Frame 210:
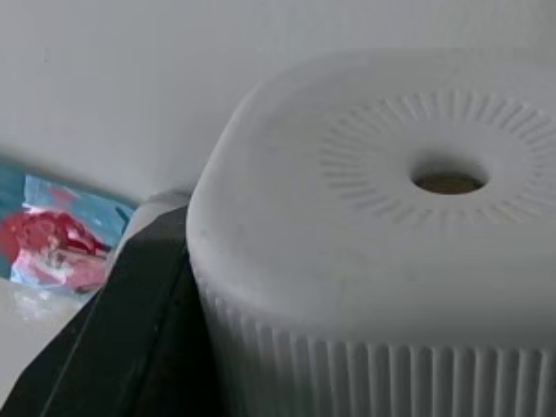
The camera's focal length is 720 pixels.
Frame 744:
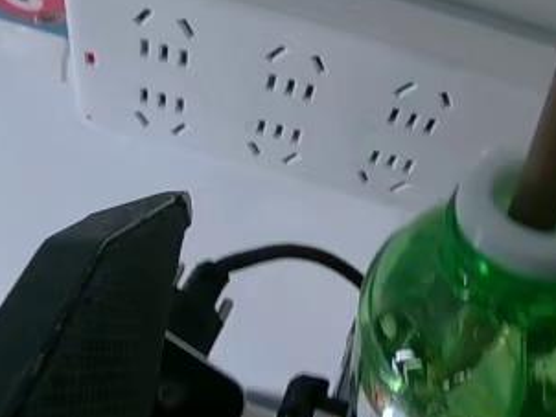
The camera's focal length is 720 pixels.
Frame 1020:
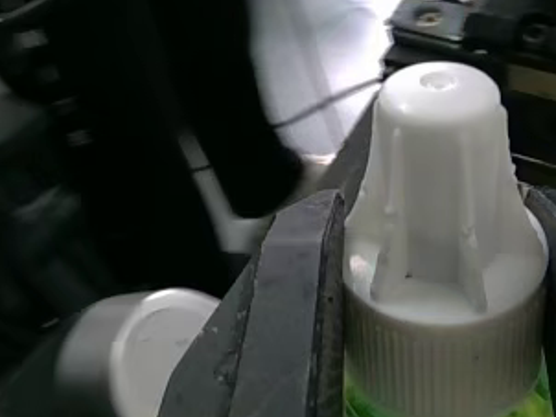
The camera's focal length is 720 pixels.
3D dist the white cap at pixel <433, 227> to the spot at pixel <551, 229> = 0.016 m.
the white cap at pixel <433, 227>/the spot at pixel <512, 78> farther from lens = The spot at pixel <512, 78>.
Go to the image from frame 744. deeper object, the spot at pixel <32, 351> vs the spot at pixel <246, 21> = The spot at pixel <246, 21>.
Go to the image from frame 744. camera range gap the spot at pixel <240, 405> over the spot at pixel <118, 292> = 0.117 m.
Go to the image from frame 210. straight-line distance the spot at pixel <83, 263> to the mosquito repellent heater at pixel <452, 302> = 0.255 m.
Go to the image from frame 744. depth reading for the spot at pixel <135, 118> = 0.275 m.
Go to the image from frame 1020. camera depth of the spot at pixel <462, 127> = 0.073 m.
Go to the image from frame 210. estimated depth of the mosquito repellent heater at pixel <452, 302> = 0.061 m.
